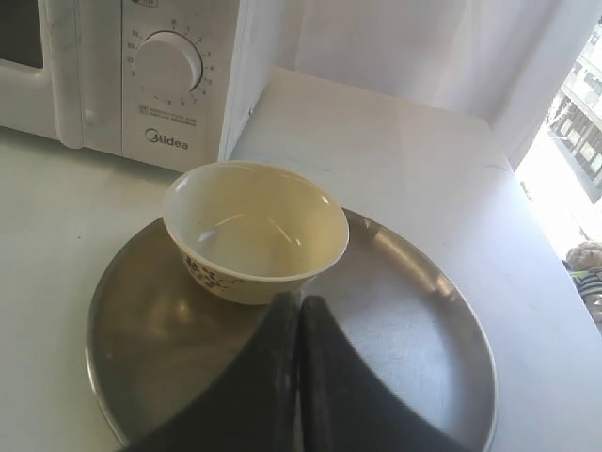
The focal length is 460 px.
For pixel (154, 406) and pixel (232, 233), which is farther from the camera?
Of the two, pixel (154, 406) and pixel (232, 233), the farther is pixel (232, 233).
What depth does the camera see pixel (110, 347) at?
The camera is separated from pixel (110, 347) by 25.3cm.
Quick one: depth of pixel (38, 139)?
The distance between the lens and pixel (38, 139) is 42.3cm.
